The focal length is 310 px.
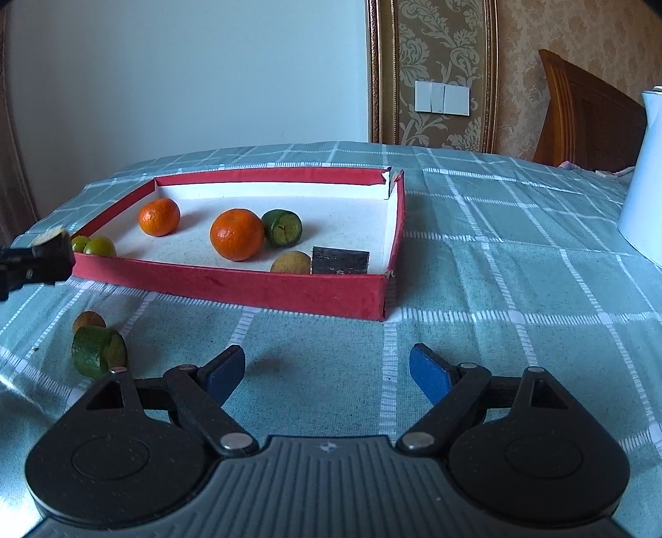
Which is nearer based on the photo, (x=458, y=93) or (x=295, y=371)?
(x=295, y=371)

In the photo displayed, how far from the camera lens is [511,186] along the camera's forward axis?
1.267ft

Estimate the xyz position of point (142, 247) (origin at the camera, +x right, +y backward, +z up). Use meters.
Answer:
(-0.191, -0.276, 0.029)

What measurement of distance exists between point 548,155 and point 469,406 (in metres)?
1.133

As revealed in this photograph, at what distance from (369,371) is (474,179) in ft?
1.230

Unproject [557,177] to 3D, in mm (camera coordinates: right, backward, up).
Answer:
(456, -466, 195)

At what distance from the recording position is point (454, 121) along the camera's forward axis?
76.8 cm

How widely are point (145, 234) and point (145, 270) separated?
12.4 centimetres

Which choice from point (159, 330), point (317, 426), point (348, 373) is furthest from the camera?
point (159, 330)

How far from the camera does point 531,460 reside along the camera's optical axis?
0.043 m

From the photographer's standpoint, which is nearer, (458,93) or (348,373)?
(348,373)

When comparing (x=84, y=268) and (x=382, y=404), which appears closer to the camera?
(x=382, y=404)

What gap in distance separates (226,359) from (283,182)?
26.9 cm

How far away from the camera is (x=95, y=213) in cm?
38.2

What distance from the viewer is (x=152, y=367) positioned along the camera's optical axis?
161mm

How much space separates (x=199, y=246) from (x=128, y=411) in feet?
0.762

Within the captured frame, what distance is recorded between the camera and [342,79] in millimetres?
748

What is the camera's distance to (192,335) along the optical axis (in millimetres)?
184

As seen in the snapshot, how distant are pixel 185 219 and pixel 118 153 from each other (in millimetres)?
753

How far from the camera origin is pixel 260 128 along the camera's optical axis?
809 millimetres

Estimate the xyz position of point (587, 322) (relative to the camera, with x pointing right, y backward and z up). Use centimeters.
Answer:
(19.5, -17.0, -3.5)

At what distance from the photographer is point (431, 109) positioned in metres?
0.742

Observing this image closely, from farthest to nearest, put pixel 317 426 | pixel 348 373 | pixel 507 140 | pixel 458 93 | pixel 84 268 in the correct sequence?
pixel 507 140 > pixel 458 93 > pixel 84 268 > pixel 348 373 > pixel 317 426
